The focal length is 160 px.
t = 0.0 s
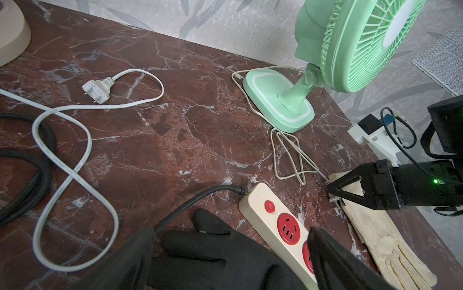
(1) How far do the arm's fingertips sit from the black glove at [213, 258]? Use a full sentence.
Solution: The black glove at [213, 258] sits 10.7 cm from the gripper's fingertips.
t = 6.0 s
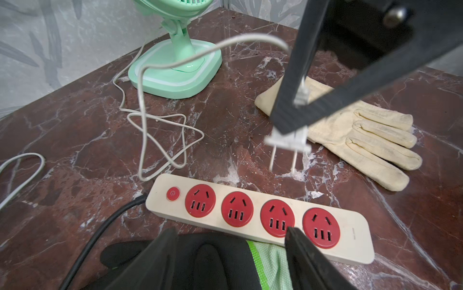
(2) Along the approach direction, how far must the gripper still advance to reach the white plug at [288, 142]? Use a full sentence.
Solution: Along the gripper's pointing direction, the white plug at [288, 142] lies ahead of the fingertips by 2.5 cm.
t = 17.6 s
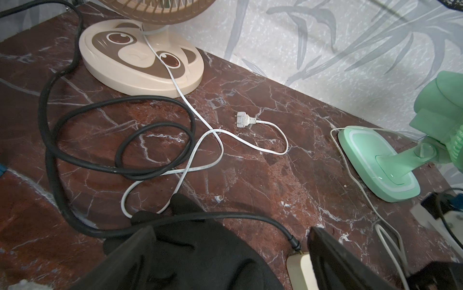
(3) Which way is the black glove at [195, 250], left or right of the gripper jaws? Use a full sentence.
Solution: With respect to the fingers, the black glove at [195, 250] is located on the left.
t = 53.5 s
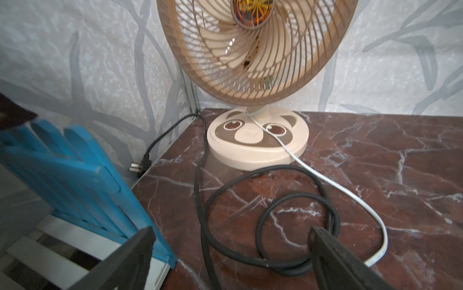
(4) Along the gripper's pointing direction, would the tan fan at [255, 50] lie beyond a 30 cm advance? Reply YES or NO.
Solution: NO
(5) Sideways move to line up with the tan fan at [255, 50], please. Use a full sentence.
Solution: To be in line with the tan fan at [255, 50], the fingertips should slide 3.3 cm to the right.
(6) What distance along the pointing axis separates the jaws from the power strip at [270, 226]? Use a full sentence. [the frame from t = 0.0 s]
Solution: The approach depth from the fingertips to the power strip at [270, 226] is about 8.1 cm.
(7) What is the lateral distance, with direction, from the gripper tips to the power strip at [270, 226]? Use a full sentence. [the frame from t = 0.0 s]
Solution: Lining my fingers up with the power strip at [270, 226] takes a sideways move of 5.2 cm to the right.
